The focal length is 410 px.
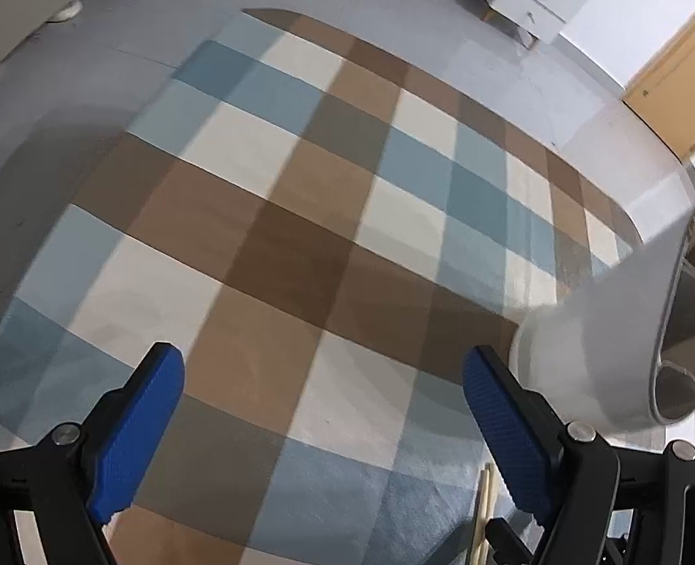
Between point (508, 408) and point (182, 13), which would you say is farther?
point (182, 13)

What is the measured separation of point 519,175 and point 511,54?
1408mm

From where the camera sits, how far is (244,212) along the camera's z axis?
0.233m

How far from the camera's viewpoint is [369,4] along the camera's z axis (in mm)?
1094

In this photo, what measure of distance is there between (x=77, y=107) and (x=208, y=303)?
636 mm

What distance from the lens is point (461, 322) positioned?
265 millimetres

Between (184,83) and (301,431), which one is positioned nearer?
(301,431)

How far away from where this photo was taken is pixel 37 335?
0.519ft

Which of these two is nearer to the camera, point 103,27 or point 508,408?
point 508,408

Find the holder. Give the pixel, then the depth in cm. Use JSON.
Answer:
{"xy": [605, 338], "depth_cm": 18.6}

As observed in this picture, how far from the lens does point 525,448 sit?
7.8 centimetres

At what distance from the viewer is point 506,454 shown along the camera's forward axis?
3.42 inches

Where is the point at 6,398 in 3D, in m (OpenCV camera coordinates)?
(-0.164, 0.062, 0.140)

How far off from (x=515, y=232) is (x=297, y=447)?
0.250 meters

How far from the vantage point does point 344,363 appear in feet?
0.729

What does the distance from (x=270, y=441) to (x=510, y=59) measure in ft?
5.479

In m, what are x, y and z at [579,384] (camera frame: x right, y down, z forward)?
(0.133, 0.060, 0.201)

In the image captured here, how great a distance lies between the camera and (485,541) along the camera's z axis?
8.12 inches
